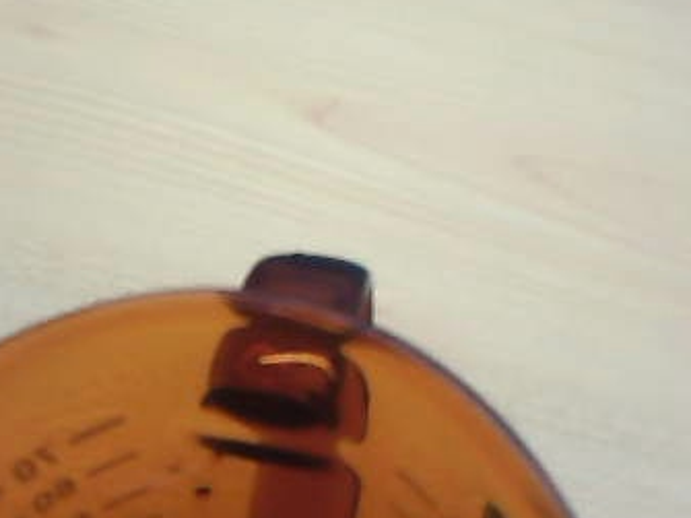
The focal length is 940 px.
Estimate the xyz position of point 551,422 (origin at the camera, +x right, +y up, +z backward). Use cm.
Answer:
(4.8, -3.8, -22.6)

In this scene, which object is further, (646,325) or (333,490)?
(646,325)

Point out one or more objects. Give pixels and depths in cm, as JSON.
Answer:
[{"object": "cup", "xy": [273, 504], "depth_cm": 9.2}]

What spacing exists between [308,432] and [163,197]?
0.174 m

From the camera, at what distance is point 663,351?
0.251 metres

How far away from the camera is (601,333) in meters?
0.251

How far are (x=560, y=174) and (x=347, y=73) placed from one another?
0.256 ft

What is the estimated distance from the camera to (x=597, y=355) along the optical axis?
0.802 feet

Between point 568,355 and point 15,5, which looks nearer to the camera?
point 568,355

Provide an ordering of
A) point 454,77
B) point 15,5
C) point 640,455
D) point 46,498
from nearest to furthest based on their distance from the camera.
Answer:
point 46,498, point 640,455, point 15,5, point 454,77

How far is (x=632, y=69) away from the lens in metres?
0.361

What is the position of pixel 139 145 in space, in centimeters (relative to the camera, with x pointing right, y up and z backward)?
(-5.9, 3.2, -26.4)

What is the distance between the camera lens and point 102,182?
0.250m

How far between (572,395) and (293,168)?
0.326 feet

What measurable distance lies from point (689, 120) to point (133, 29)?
0.201 m

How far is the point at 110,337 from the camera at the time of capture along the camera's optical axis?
3.35 inches

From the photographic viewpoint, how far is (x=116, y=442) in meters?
0.086

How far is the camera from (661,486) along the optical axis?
0.720 ft
